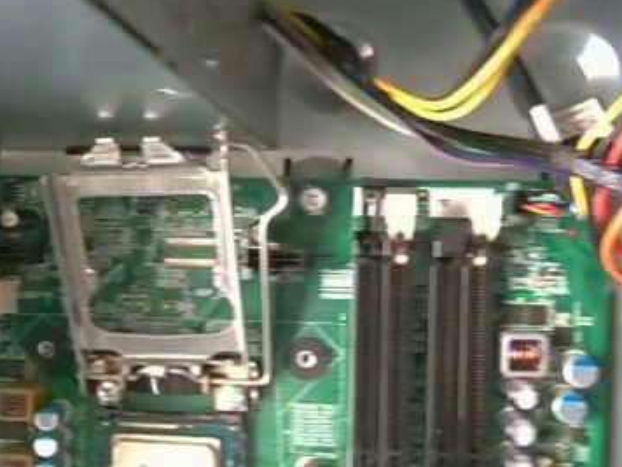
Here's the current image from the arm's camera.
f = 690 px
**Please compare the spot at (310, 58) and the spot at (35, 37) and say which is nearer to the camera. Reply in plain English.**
Should be the spot at (35, 37).

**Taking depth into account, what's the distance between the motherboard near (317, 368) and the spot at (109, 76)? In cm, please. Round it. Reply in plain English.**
Around 10 centimeters, point to point.

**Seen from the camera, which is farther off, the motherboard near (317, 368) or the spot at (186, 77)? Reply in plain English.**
Farther: the motherboard near (317, 368)

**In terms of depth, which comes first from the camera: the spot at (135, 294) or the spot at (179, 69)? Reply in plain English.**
Looks like the spot at (179, 69).

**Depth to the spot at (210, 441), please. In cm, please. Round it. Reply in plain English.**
19 centimeters, roughly.

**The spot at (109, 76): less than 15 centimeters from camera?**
yep

